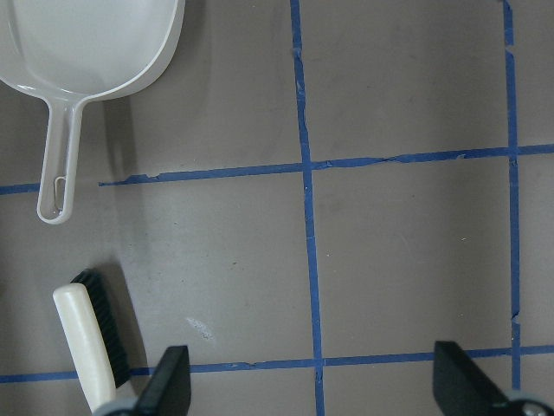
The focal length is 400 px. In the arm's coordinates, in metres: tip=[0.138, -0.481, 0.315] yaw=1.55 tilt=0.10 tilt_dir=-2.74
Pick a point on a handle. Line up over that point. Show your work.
Handle: at (54, 207)
Spot straight below the gripper: (300, 249)
Gap right in the image ≈ -0.249 m
Gap up in the image ≈ 0.057 m
Image right, in the arm's axes = (cos(yaw), sin(yaw)) = (cos(1.55), sin(1.55)) = (0.021, 1.000)
Image up, in the arm's axes = (-sin(yaw), cos(yaw)) = (-1.000, 0.021)
Move = gap right × image right + gap up × image up = -0.249 × (0.021, 1.000) + 0.057 × (-1.000, 0.021) = (-0.062, -0.248) m
Goal = tip + move = (0.138, -0.481) + (-0.062, -0.248) = (0.076, -0.729) m
Length of the move = √((-0.062)² + (-0.248)²) = 0.256 m
Lined up before the move (within 0.02 m)? 0.256 ≥ 0.02, so no
